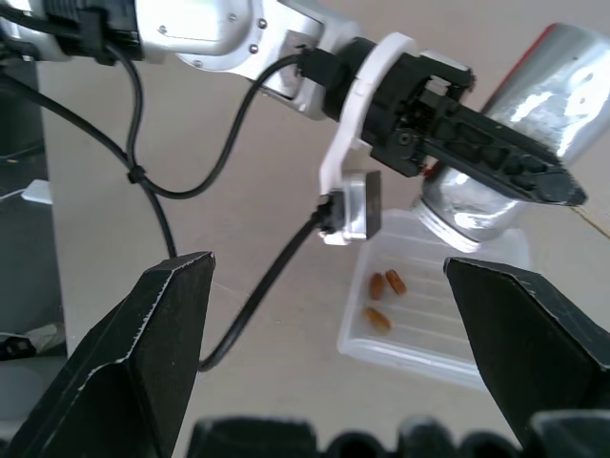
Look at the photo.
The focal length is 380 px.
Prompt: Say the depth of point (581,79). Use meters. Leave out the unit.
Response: 0.159

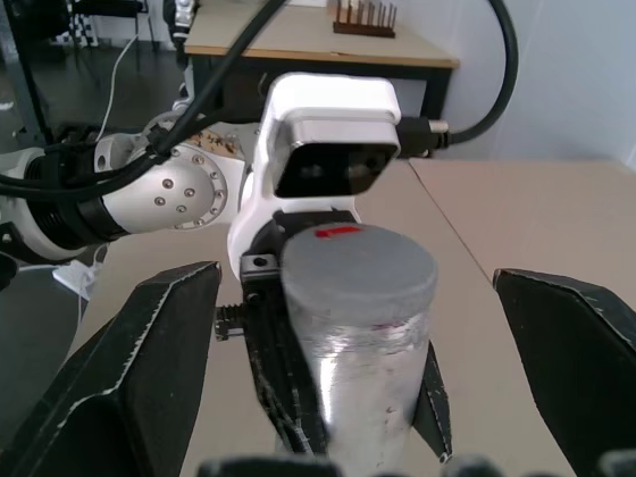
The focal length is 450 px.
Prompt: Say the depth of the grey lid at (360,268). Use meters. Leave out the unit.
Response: 0.122

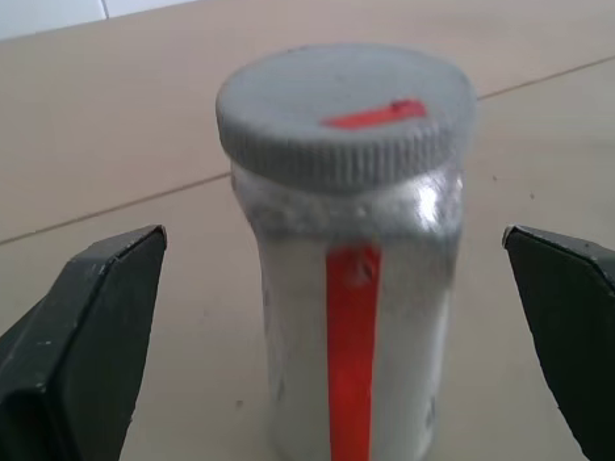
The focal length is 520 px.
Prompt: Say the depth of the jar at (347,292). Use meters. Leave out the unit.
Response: 0.094

